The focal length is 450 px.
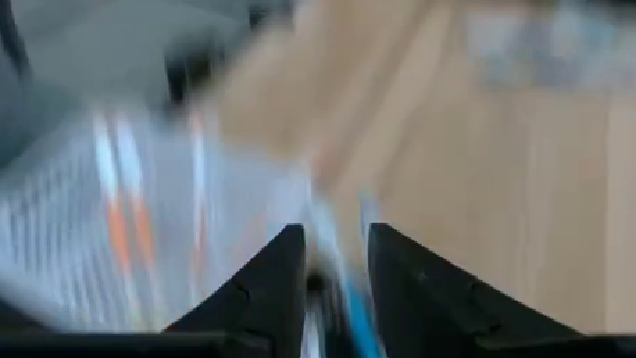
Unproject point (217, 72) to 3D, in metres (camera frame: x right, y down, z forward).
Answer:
(-0.116, -0.121, 0.499)

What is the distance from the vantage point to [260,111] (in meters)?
0.463

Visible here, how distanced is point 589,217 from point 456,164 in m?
0.119

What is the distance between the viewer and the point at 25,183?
306 mm

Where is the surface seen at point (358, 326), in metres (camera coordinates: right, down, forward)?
(0.027, 0.102, 0.315)

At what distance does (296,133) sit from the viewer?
0.445 metres

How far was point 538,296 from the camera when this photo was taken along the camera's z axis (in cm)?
35.3

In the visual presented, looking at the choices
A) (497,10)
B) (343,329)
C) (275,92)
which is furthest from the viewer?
(497,10)

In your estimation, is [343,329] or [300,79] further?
[300,79]

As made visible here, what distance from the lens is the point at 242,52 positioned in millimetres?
526

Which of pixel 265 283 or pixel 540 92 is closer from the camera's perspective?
pixel 265 283

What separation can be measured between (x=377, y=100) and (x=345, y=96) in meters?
0.034

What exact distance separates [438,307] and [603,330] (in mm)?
341

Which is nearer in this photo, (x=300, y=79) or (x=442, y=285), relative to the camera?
(x=442, y=285)

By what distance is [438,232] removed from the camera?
1.260 ft

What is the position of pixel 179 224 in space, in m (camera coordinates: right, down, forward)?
(-0.115, 0.037, 0.366)

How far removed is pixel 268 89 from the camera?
485 mm

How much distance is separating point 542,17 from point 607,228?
336 millimetres

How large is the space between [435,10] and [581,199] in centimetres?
32.1

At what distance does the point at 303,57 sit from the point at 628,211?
1.170ft

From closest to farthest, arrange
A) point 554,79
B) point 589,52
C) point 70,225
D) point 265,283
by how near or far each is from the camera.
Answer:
point 265,283, point 70,225, point 554,79, point 589,52

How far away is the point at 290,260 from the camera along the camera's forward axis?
0.083 metres

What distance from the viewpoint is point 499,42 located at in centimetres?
56.4
